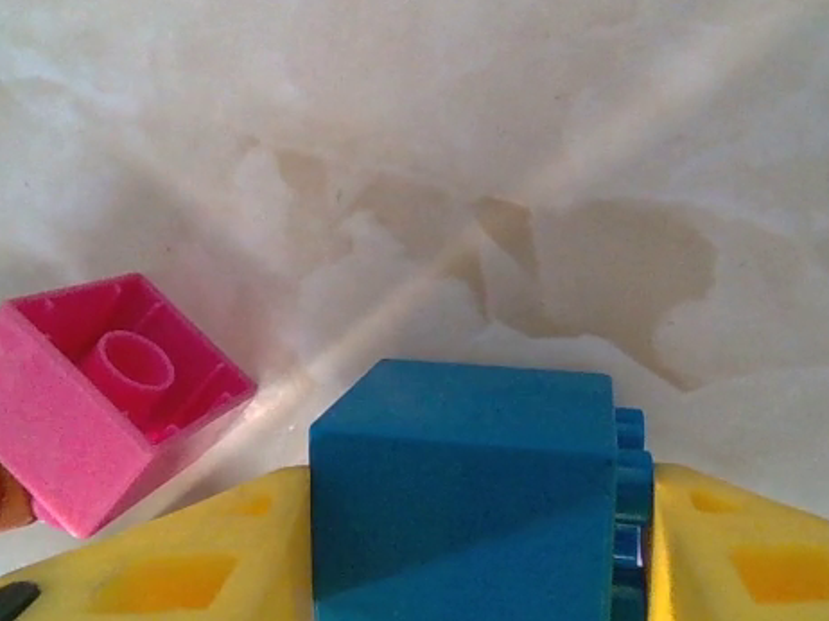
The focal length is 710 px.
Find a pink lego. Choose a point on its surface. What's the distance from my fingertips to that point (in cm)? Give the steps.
Where the fingertips would meet: pixel (473, 507), depth ≈ 9.3 cm
Pink lego: pixel (87, 386), depth ≈ 9.9 cm
Ahead = object depth − fingertip depth = 9.9 − 9.3 = 0.6 cm
Right of the fingertips ≈ -5.4 cm
Down from the fingertips ≈ -1.5 cm
Straight-line distance = √(ahead² + right² + down²) = √(0.6² + (-5.4)² + (-1.5)²) = 5.6 cm
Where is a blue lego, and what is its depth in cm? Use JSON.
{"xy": [471, 485], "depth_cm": 8.4}
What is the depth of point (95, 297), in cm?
11.6
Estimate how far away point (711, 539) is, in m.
0.072
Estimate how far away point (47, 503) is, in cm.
10.1
